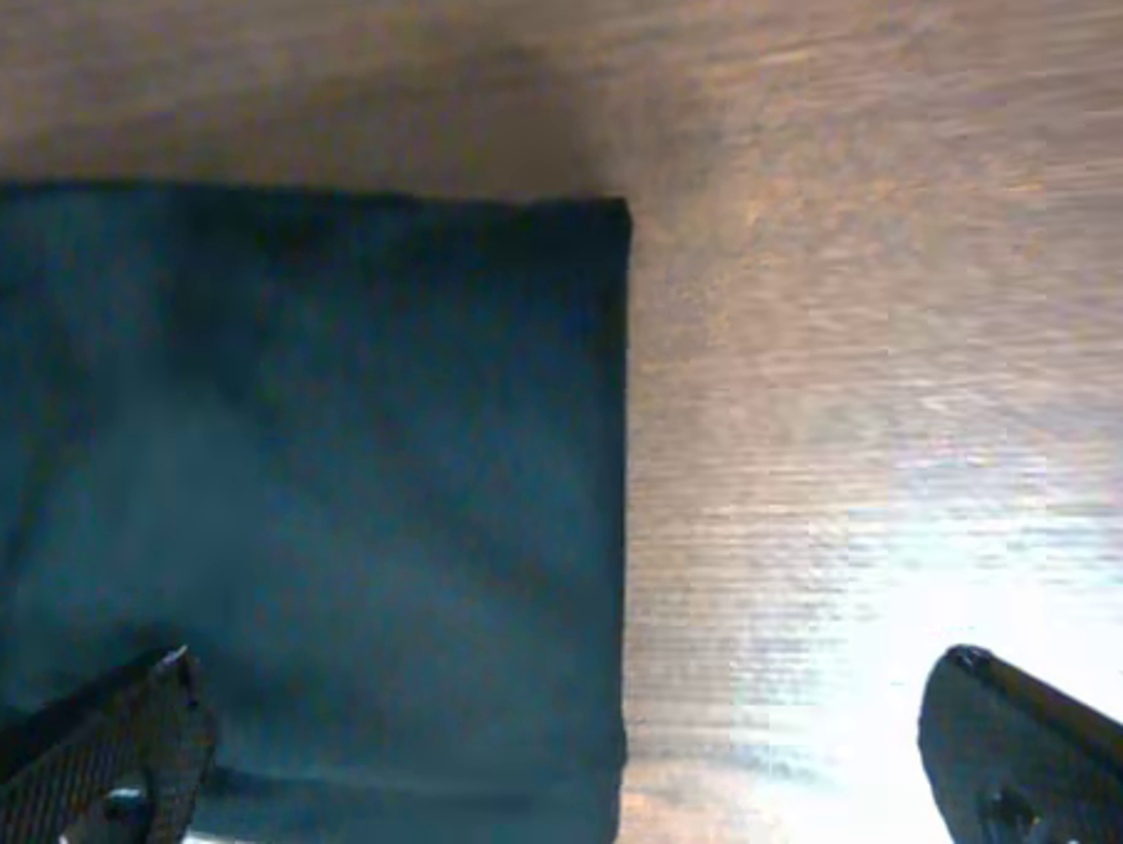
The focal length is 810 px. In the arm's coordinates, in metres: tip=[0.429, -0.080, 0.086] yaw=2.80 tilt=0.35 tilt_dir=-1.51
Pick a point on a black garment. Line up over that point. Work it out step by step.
Black garment: pixel (211, 419)
Spot straight below the gripper: (621, 505)
Offset right in the image ≈ -0.103 m
Offset up in the image ≈ 0.018 m
Image right, in the arm's axes = (cos(yaw), sin(yaw)) = (cos(2.80), sin(2.80)) = (-0.942, 0.335)
Image up, in the arm's axes = (-sin(yaw), cos(yaw)) = (-0.335, -0.942)
Move = offset right · image right + offset up · image up = -0.103 · (-0.942, 0.335) + 0.018 · (-0.335, -0.942) = (0.091, -0.051) m
Target = tip + move = (0.429, -0.080) + (0.091, -0.051) = (0.520, -0.131) m
Distance to move = √(0.091² + (-0.051)²) = 0.104 m
Lined up before the move (within 0.02 m)? 0.104 ≥ 0.02, so no
